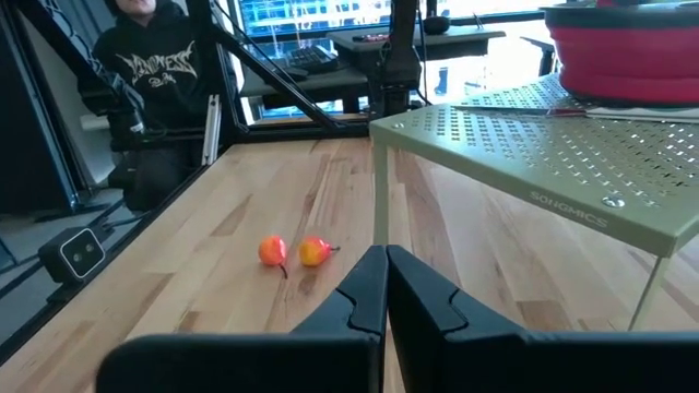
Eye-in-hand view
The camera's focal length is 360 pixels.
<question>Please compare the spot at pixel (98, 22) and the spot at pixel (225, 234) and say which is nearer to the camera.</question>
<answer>the spot at pixel (225, 234)</answer>
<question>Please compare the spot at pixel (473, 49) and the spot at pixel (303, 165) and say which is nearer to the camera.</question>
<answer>the spot at pixel (303, 165)</answer>
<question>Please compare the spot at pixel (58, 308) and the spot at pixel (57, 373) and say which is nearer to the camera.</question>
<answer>the spot at pixel (57, 373)</answer>
